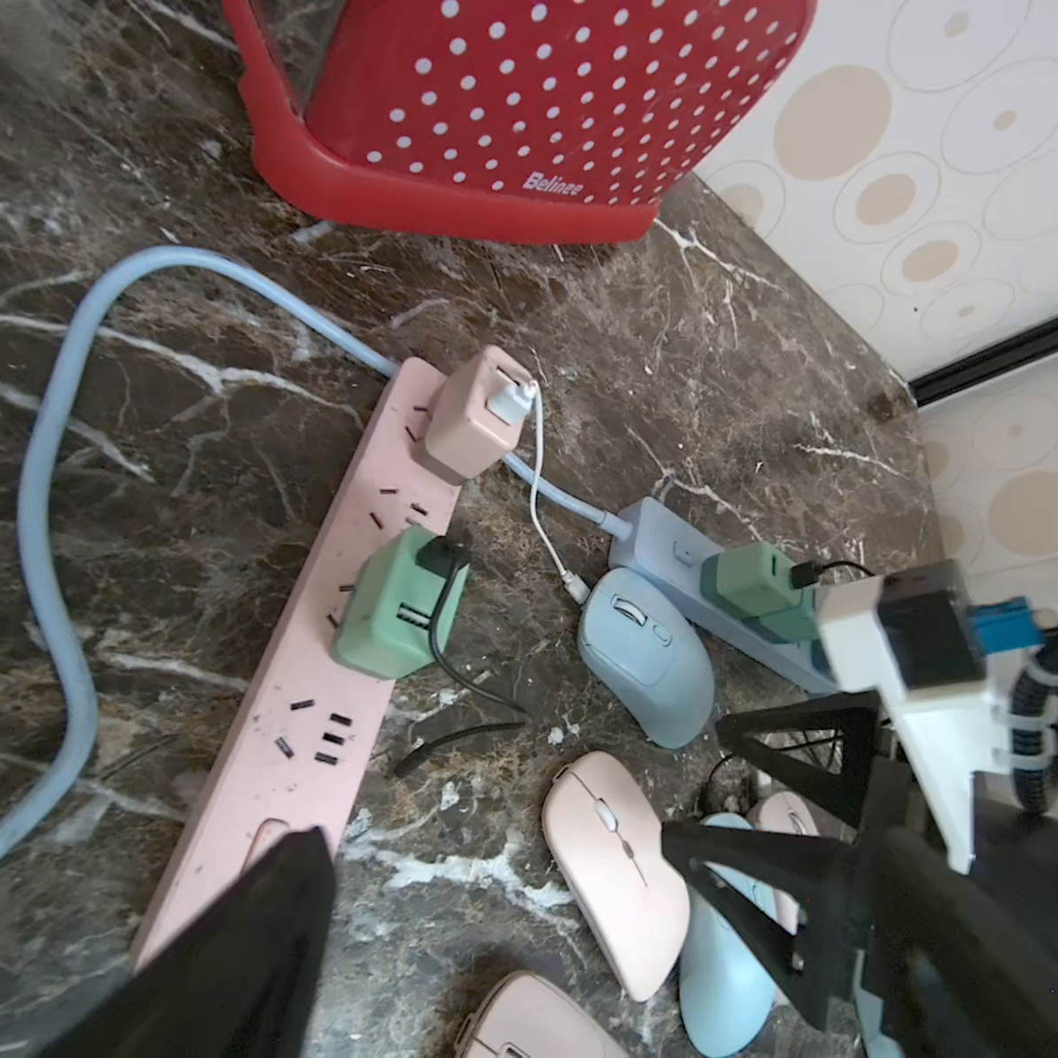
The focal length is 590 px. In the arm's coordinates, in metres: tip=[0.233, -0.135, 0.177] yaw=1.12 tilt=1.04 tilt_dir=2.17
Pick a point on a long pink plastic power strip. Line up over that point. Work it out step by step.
Long pink plastic power strip: pixel (312, 725)
Going straight down, the gripper lands at: (291, 815)
Error right in the picture ~ -0.006 m, after correcting for the viewing angle (in raw pixels, the point is right of the landing spot)
Error up in the picture ~ 0.028 m
Picture right, in the arm's axes = (cos(yaw), sin(yaw)) = (cos(1.12), sin(1.12)) = (0.436, 0.900)
Picture up, in the arm's axes = (-sin(yaw), cos(yaw)) = (-0.900, 0.436)
Move = error right * picture right + error up * picture up = -0.006 * (0.436, 0.900) + 0.028 * (-0.900, 0.436) = (-0.028, 0.007) m
New position = tip + move = (0.233, -0.135) + (-0.028, 0.007) = (0.205, -0.128) m
Length of the move = sqrt((-0.028)**2 + 0.007**2) = 0.029 m
Lined up before moving (within 0.02 m)? 0.029 >= 0.02, so no
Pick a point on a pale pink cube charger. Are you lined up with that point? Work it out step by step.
Pale pink cube charger: pixel (475, 425)
Going straight down, the gripper lands at: (291, 815)
Error right in the picture ~ 0.024 m
Error up in the picture ~ 0.131 m
Picture right, in the arm's axes = (cos(yaw), sin(yaw)) = (cos(1.12), sin(1.12)) = (0.436, 0.900)
Picture up, in the arm's axes = (-sin(yaw), cos(yaw)) = (-0.900, 0.436)
Move = error right * picture right + error up * picture up = 0.024 * (0.436, 0.900) + 0.131 * (-0.900, 0.436) = (-0.107, 0.079) m
New position = tip + move = (0.233, -0.135) + (-0.107, 0.079) = (0.126, -0.056) m
Length of the move = sqrt((-0.107)**2 + 0.079**2) = 0.133 m
Lined up (within 0.02 m)? 0.133 >= 0.02, so no
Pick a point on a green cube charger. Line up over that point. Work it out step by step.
Green cube charger: pixel (396, 610)
Going straight down, the gripper lands at: (291, 815)
Error right in the picture ~ 0.001 m
Error up in the picture ~ 0.058 m
Picture right, in the arm's axes = (cos(yaw), sin(yaw)) = (cos(1.12), sin(1.12)) = (0.436, 0.900)
Picture up, in the arm's axes = (-sin(yaw), cos(yaw)) = (-0.900, 0.436)
Move = error right * picture right + error up * picture up = 0.001 * (0.436, 0.900) + 0.058 * (-0.900, 0.436) = (-0.052, 0.026) m
New position = tip + move = (0.233, -0.135) + (-0.052, 0.026) = (0.181, -0.109) m
Length of the move = sqrt((-0.052)**2 + 0.026**2) = 0.058 m
Lined up before moving (within 0.02 m)? 0.058 >= 0.02, so no
